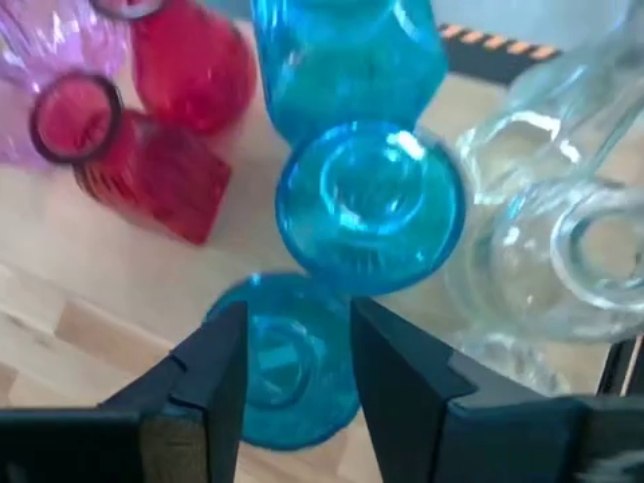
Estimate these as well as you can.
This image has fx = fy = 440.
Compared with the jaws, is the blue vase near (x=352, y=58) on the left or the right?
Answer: right
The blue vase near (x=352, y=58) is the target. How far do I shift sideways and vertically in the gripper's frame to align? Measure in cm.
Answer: right 2.2, then up 6.3
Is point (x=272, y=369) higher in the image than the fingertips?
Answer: no
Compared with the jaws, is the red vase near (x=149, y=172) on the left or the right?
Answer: left
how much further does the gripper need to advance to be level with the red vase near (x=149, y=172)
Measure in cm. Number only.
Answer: 8.8
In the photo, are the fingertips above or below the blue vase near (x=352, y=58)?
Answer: below
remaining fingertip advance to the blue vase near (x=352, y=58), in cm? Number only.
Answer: 7.1
